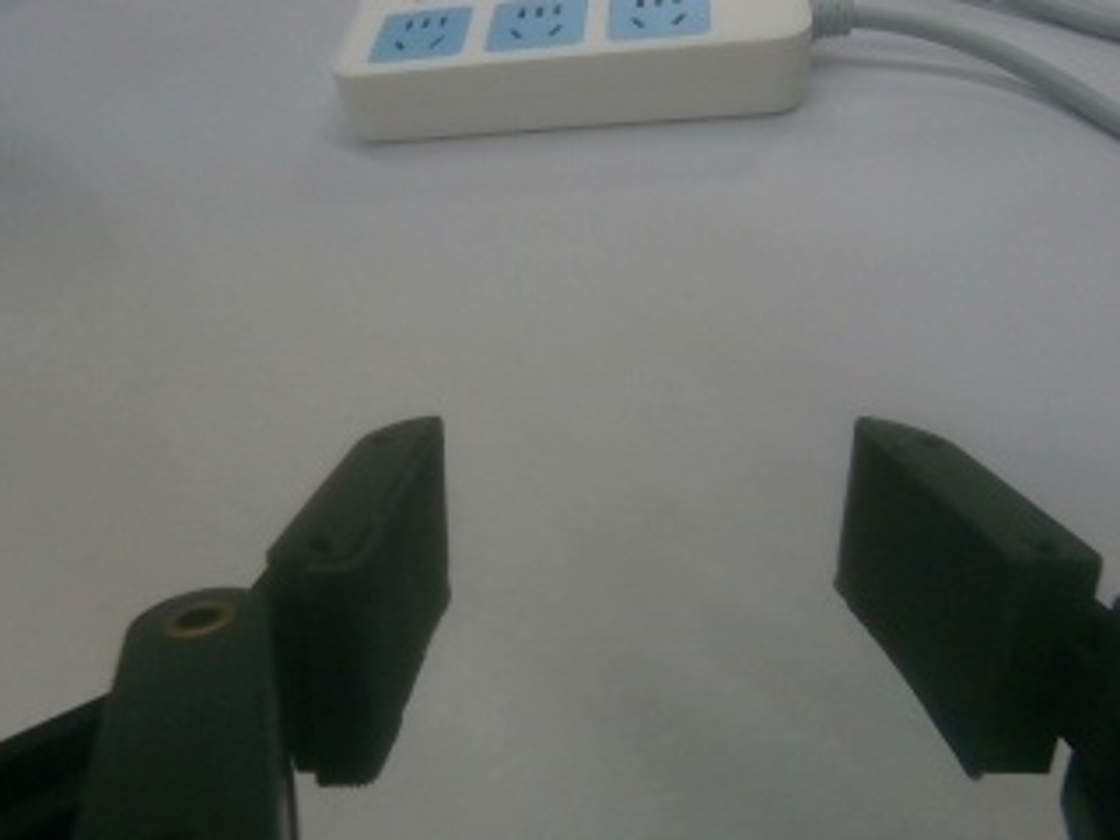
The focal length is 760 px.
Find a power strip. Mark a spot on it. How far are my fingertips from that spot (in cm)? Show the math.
Where the fingertips would meet: at (639, 478), depth ≈ 11.2 cm
Power strip: at (453, 68), depth ≈ 25.6 cm
Forward = object depth - fingertip depth = 25.6 - 11.2 = 14.4 cm
Right of the fingertips ≈ -5.1 cm
Down from the fingertips ≈ -12.8 cm
Straight-line distance = √(forward² + right² + down²) = √(14.4² + (-5.1)² + (-12.8)²) = 19.9 cm
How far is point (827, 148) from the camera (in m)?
0.252
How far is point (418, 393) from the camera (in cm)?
21.1
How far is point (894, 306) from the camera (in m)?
0.210
